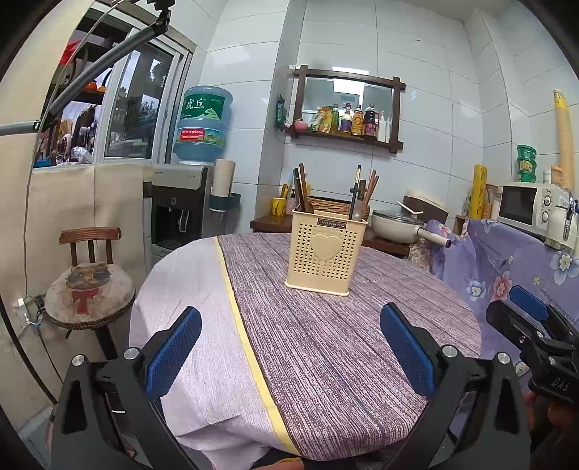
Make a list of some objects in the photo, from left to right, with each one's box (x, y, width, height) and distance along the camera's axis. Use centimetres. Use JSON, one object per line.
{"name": "black water dispenser", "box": [151, 164, 74, 100], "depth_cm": 94.0}
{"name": "blue water bottle", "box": [173, 86, 60, 77], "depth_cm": 85.7}
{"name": "yellow cup", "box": [271, 197, 15, 19], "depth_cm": 132.4}
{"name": "beige plastic utensil holder", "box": [285, 210, 82, 86], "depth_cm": 41.0}
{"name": "wooden framed mirror", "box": [289, 65, 117, 88], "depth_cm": 126.3}
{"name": "sauce bottle", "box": [330, 104, 10, 29], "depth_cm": 124.1}
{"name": "sauce bottle", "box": [339, 102, 13, 32], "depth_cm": 120.5}
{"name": "sauce bottle", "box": [351, 104, 12, 32], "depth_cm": 120.5}
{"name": "sauce bottle", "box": [363, 103, 14, 37], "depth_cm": 115.5}
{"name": "white frying pan", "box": [371, 201, 80, 47], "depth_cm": 93.7}

